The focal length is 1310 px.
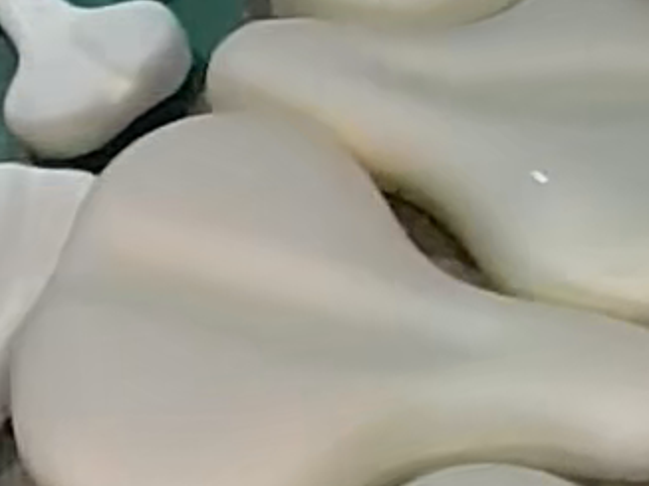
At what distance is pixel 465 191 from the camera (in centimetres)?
52.8

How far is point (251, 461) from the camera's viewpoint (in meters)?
0.476

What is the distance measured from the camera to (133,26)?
134.9 cm

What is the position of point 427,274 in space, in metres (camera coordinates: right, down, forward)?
(0.041, 0.013, 0.514)

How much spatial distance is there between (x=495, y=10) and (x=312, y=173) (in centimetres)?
12.7

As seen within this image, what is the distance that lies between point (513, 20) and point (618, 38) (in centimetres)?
4.9

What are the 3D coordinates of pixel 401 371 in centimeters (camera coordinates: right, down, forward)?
(2.9, 4.8, 48.9)

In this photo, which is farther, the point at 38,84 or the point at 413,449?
the point at 38,84

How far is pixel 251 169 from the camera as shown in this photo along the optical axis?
0.536 m

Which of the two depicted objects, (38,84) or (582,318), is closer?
(582,318)

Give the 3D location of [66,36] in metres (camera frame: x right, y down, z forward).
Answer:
(-0.264, -0.213, 1.365)

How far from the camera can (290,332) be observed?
500 millimetres

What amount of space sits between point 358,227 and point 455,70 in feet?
0.300

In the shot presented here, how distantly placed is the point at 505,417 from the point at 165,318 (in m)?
0.133

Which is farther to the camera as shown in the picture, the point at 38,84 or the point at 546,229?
the point at 38,84

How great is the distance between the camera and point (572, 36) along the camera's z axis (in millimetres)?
563

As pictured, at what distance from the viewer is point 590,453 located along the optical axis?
47.0cm

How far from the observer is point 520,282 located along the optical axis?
0.506 m

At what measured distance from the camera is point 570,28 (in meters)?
0.567

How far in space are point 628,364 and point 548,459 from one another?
0.046 meters

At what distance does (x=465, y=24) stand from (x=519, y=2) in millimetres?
27
